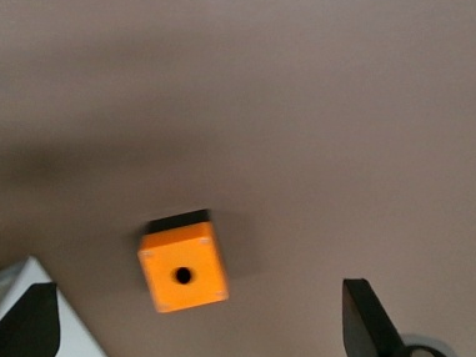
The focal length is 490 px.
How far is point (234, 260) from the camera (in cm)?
56.9
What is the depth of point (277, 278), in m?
0.58
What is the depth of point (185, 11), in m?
0.49
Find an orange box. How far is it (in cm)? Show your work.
Pixel: (178, 251)
Edge pixels: (170, 218), (192, 306)
Apparent size = √((192 − 170)² + (306 − 218)²) = 91 px
Actual size ≈ 9.8 cm
Depth = focal length × actual size ÷ apparent size = 490 × 9.8 ÷ 91 = 52.8 cm
